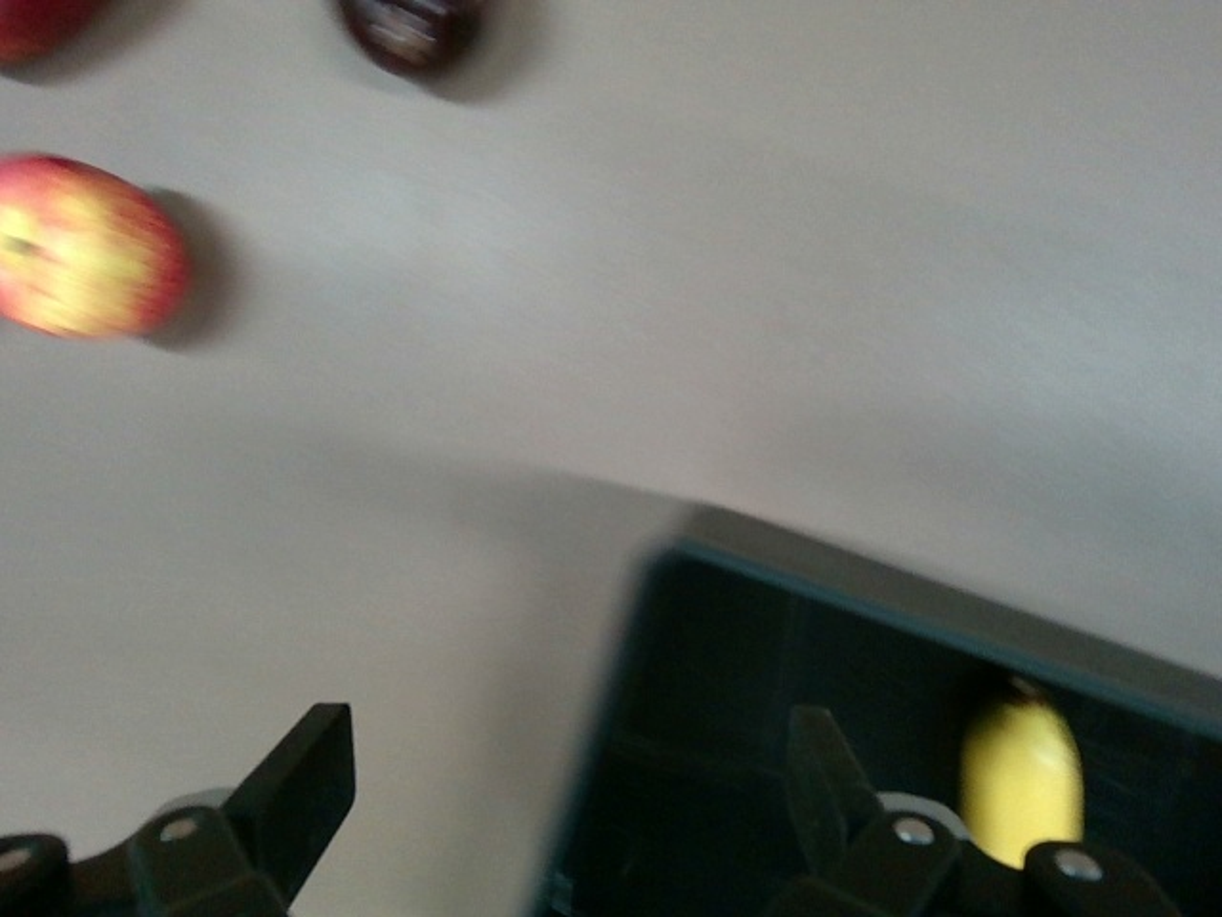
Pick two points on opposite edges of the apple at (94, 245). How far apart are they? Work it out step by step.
Physical size: about 6.8 cm
Edge pixels: (94, 167), (94, 337)
Size in the image = 337 - 167 = 170 px
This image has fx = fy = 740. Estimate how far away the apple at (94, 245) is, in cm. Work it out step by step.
Distance = focal length * physical size / size in the image = 740 * 6.8 / 170 = 29.6 cm
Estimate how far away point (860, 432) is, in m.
0.308
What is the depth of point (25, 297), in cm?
28.8
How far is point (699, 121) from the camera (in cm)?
29.8
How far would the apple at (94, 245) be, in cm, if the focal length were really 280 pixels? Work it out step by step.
Distance = focal length * physical size / size in the image = 280 * 6.8 / 170 = 11.2 cm
